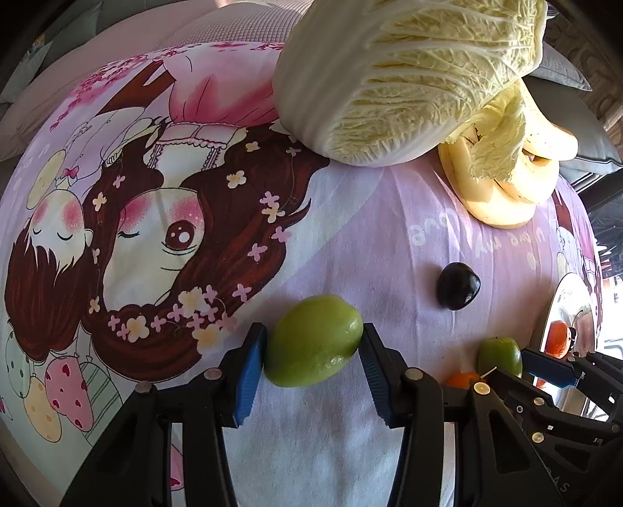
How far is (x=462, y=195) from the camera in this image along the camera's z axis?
0.485ft

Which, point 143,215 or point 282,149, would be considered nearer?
point 143,215

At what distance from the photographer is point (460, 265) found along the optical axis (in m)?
0.129

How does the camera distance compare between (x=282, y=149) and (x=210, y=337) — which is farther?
(x=282, y=149)

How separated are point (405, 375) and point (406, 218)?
0.351ft

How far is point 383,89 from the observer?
0.074 metres

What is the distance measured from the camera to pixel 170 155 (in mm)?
134

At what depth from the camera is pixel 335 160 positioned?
154 millimetres

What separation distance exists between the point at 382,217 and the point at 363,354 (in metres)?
0.086

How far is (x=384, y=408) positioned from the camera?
0.071m

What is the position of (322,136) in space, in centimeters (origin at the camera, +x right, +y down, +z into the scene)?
(0.7, -7.2, 11.7)

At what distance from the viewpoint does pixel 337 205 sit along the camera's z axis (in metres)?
0.145

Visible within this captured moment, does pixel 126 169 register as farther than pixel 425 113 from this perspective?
Yes

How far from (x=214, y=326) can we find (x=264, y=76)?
22.2 centimetres

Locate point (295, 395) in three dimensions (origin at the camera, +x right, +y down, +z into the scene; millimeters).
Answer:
(-8, 69, 117)

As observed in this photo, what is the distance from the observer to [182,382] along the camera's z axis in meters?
0.109

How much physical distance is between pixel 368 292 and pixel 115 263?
0.163m

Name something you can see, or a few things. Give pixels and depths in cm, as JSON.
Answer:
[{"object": "round green fruit", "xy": [314, 339], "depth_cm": 10.3}]
